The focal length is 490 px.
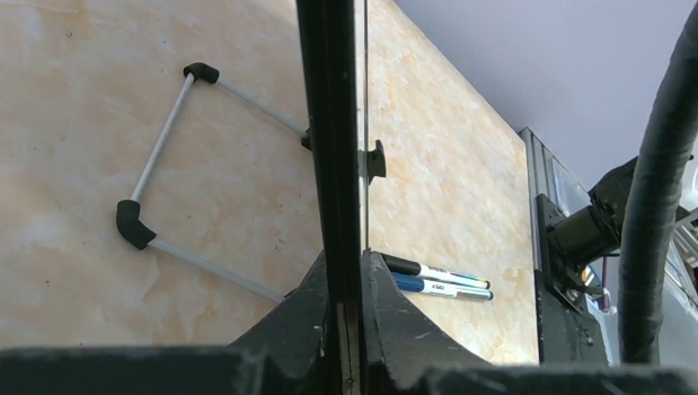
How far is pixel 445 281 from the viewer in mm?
394

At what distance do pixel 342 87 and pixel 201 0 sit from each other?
1.222 feet

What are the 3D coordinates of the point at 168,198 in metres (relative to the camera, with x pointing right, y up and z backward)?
(-0.098, 0.000, -0.263)

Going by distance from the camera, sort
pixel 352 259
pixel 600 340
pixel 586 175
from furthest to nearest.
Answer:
pixel 586 175 → pixel 600 340 → pixel 352 259

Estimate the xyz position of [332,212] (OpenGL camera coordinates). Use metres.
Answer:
(-0.003, -0.003, -0.080)

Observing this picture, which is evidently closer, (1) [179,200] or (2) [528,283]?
(1) [179,200]

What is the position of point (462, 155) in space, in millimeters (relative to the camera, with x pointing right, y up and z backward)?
(139, 51, -596)

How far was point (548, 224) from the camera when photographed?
635mm

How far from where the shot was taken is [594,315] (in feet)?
1.91

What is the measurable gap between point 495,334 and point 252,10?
0.36 meters

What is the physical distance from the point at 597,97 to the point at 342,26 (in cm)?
87.9

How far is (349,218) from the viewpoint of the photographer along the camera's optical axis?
0.263 ft

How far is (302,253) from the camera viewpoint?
31.2 cm

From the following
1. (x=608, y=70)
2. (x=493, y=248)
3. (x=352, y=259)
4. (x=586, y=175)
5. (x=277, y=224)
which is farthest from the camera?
(x=586, y=175)

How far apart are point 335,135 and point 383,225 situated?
328 millimetres

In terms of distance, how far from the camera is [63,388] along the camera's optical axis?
32 millimetres

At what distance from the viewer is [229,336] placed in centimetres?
24.3

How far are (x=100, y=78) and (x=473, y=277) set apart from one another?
32.3cm

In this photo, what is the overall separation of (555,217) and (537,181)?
8.6cm

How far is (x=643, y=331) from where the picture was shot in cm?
10.0

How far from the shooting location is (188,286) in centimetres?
24.3

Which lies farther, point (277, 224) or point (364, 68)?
point (364, 68)

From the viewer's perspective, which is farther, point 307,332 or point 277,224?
point 277,224
